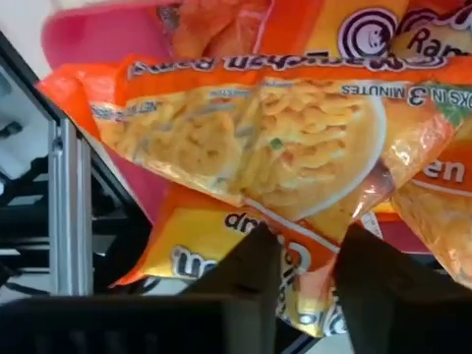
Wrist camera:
The orange packets at 265,139: nearer than 4 inches to the end effector's fingertips?
a. No
b. Yes
=> b
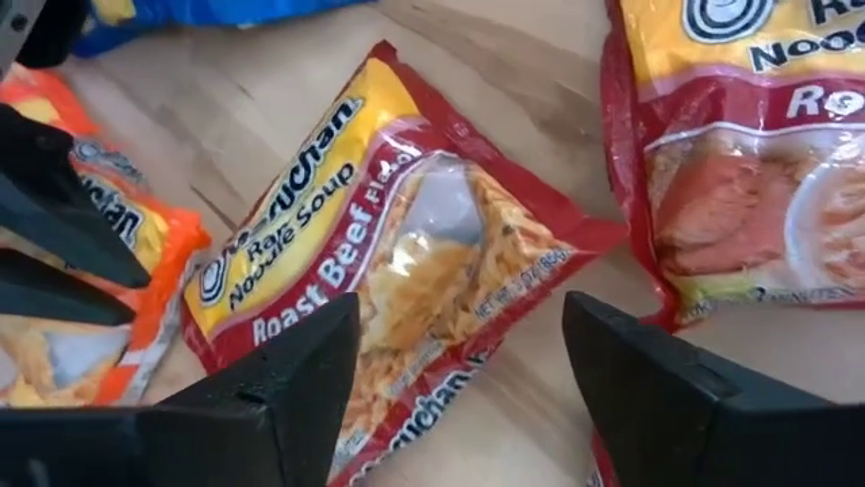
The red-and-yellow roast beef packet at 379,257: nearer than 3 inches to the end effector's fingertips?
a. Yes
b. No
=> a
